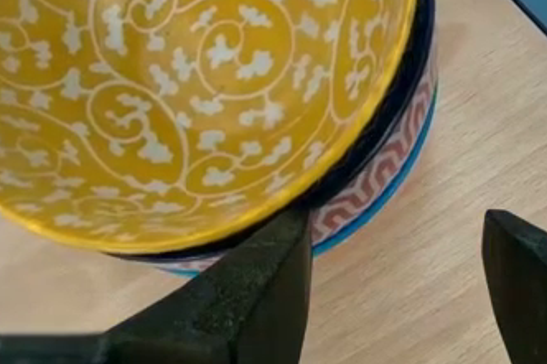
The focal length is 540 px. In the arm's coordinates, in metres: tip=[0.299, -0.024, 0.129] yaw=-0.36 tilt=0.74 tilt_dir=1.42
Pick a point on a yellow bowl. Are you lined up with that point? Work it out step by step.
Yellow bowl: pixel (155, 22)
Where the gripper would land if lowered vertically: (428, 280)
Error right in the image ≈ -0.074 m
Error up in the image ≈ 0.068 m
Image right, in the arm's axes = (cos(yaw), sin(yaw)) = (cos(-0.36), sin(-0.36)) = (0.936, -0.352)
Image up, in the arm's axes = (-sin(yaw), cos(yaw)) = (0.352, 0.936)
Move = error right * image right + error up * image up = -0.074 * (0.936, -0.352) + 0.068 * (0.352, 0.936) = (-0.045, 0.090) m
New position = tip + move = (0.299, -0.024) + (-0.045, 0.090) = (0.254, 0.066) m
Length of the move = sqrt((-0.045)^2 + 0.090^2) = 0.101 m
Lined up (within 0.02 m)? 0.101 >= 0.02, so no
